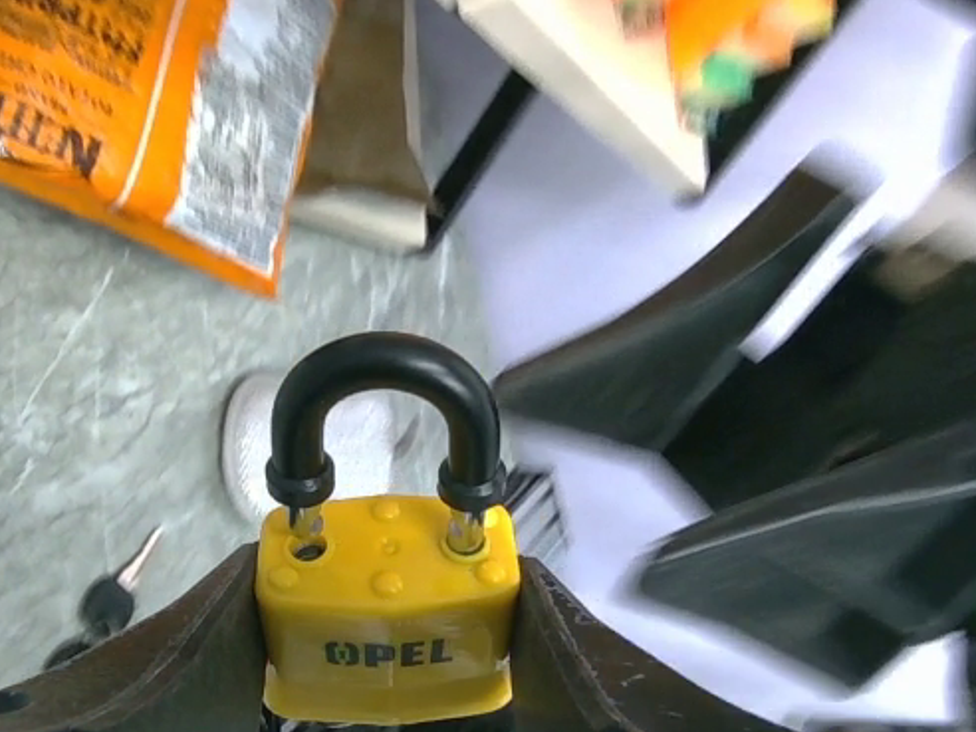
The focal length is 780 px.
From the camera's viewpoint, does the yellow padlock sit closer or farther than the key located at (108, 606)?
closer

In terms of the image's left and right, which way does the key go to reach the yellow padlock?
right

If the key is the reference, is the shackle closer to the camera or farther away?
closer

